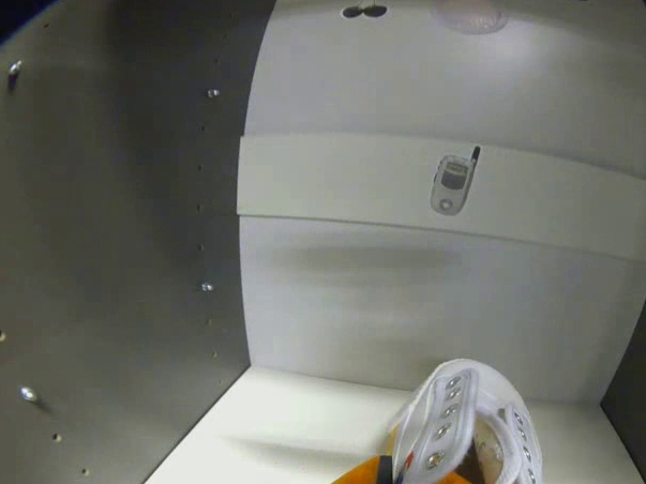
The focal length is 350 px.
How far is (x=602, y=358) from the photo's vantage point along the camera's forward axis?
205 mm

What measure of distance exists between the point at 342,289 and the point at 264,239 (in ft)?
0.243

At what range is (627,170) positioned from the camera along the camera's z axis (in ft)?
0.581

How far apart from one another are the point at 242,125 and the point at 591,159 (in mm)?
255

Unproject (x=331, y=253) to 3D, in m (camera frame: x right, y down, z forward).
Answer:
(0.006, 0.009, 0.253)

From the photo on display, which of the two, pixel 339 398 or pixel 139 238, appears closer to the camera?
pixel 139 238

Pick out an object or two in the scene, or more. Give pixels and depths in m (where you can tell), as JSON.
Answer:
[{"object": "open shoe cabinet", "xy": [446, 315], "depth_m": 0.238}, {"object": "horizontal white rail", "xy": [350, 182], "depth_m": 0.238}, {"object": "white shoe", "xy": [472, 427]}, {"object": "flip phone", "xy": [452, 185], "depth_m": 0.219}, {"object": "flat white floor", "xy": [265, 465], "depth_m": 0.179}]

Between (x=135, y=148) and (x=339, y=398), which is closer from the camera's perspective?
(x=135, y=148)

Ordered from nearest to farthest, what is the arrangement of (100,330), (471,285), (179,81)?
(100,330)
(179,81)
(471,285)

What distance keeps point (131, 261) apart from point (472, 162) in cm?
21.6

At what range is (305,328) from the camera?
27.4 centimetres

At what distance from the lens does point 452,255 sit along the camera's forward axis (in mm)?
228

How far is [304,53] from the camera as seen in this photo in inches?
8.99

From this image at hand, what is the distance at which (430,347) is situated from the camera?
9.73 inches

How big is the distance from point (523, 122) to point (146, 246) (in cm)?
24.8

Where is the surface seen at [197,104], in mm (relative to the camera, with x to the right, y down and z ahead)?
(-86, -106, 205)

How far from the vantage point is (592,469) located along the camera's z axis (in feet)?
0.446

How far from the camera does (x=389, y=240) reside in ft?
0.784
